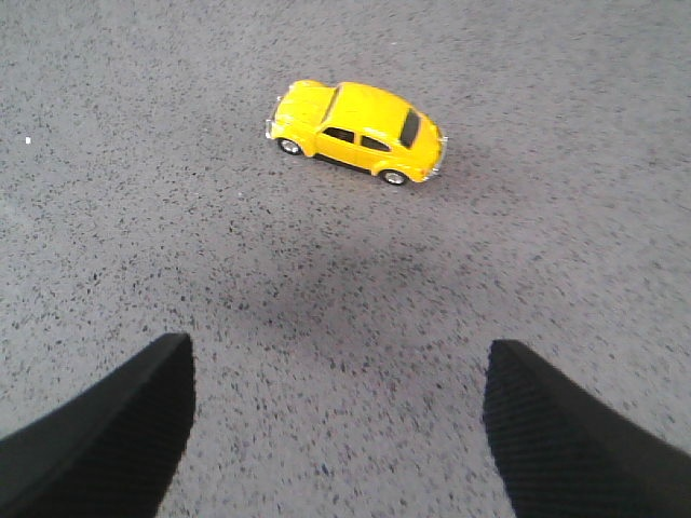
Along the viewing direction, how far away is the yellow beetle?
approx. 30.7 centimeters
is the yellow beetle thinner than 10 centimeters across
Yes or no?
yes
Measure longest side of the yellow beetle.
approx. 10.8 centimeters
